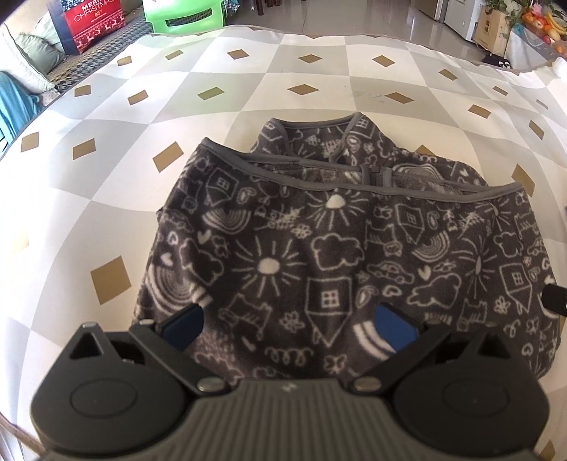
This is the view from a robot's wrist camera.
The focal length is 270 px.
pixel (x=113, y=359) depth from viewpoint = 0.061 m
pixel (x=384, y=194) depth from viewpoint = 0.215 m
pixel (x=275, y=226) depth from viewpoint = 0.207 m
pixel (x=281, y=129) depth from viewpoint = 0.250 m
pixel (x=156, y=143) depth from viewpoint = 0.336 m
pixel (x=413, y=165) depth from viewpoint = 0.235 m
